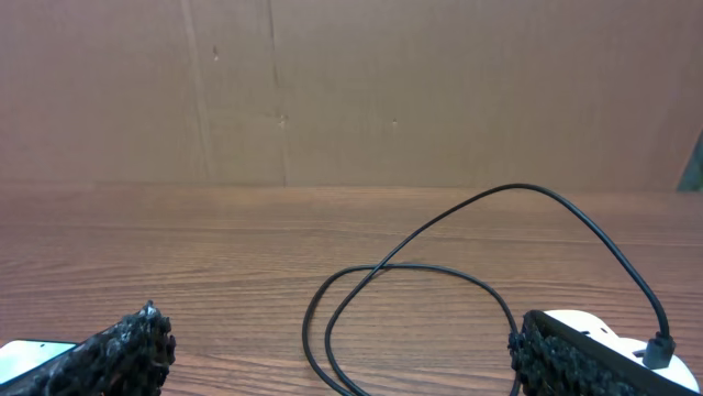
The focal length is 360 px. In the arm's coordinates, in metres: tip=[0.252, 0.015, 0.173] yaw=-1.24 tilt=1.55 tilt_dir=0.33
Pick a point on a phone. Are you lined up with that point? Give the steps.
Phone: pixel (25, 353)
Where the gripper would land, going straight down: below the picture
Gap right in the picture ≈ -0.290 m
Gap up in the picture ≈ 0.149 m
Picture right, in the arm's axes = (cos(yaw), sin(yaw)) = (cos(-1.24), sin(-1.24)) = (0.325, -0.946)
Picture up, in the arm's axes = (-sin(yaw), cos(yaw)) = (0.946, 0.325)
Move = gap right × picture right + gap up × picture up = -0.290 × (0.325, -0.946) + 0.149 × (0.946, 0.325) = (0.047, 0.323) m
New position = tip + move = (0.252, 0.015) + (0.047, 0.323) = (0.299, 0.338) m
Length of the move = √(0.047² + 0.323²) = 0.326 m
Lined up (within 0.02 m)? 0.326 ≥ 0.02, so no
